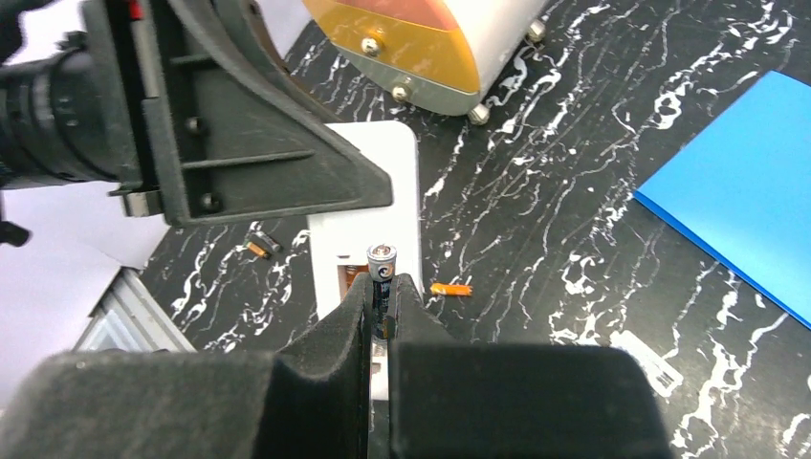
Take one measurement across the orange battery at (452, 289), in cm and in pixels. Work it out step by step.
Actual size ≈ 4.4 cm
Edge pixels: (430, 288), (471, 291)
Size in the image = √((471 − 430)² + (291 − 288)²) = 41 px
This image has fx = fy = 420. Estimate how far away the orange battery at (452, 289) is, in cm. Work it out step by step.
Depth = focal length × actual size / size in the image = 420 × 4.4 / 41 = 45.1 cm
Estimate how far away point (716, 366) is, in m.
0.335
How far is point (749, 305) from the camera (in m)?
0.340
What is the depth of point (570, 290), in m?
0.399
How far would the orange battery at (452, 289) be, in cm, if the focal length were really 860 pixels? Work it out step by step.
Depth = focal length × actual size / size in the image = 860 × 4.4 / 41 = 92.3 cm
